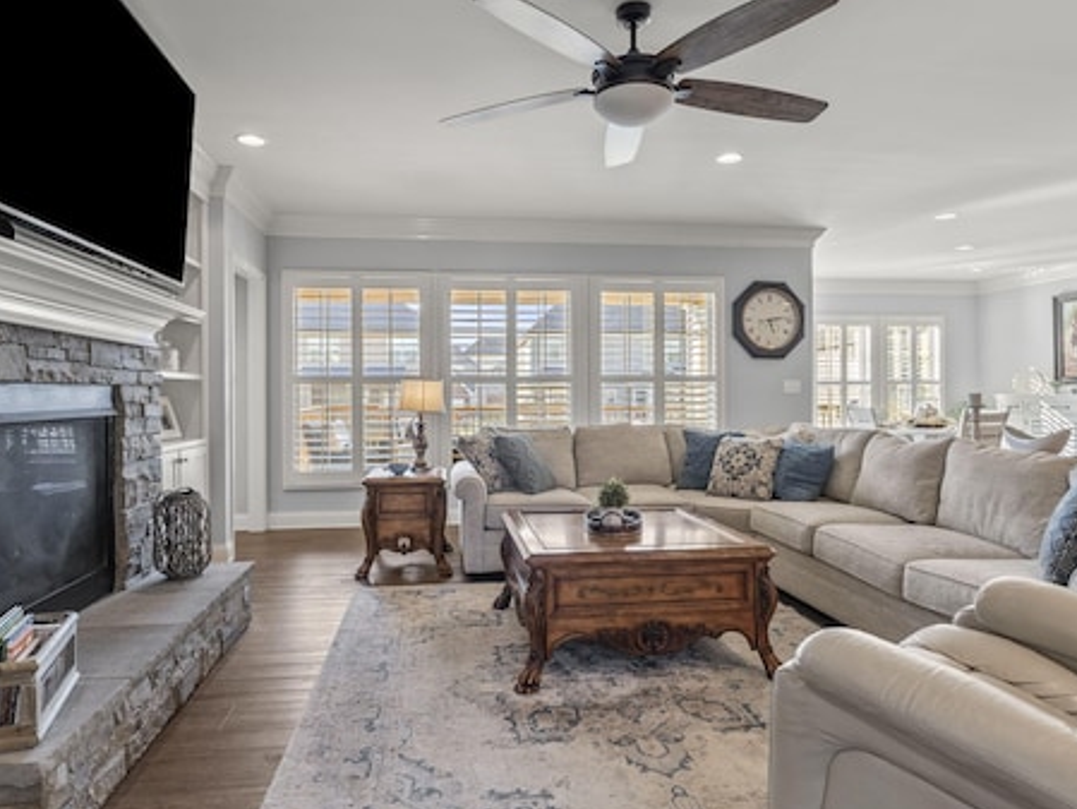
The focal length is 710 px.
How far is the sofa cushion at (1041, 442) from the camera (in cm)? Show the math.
Edges: (1000, 438), (1069, 441)
Actual size ≈ 36.0 cm
Size in pixels = √((1069 − 1000)² + (441 − 438)²) = 69 px
Distance = focal length × actual size ÷ size in pixels = 710 × 36.0 ÷ 69 = 370.4 cm
